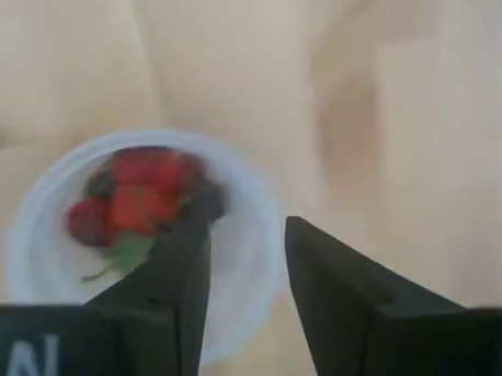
How much more must the gripper move forward for its fingers to be level with the produce at (137, 195)? No need to be exact. Tell me briefly.
=> The produce at (137, 195): 80 millimeters.
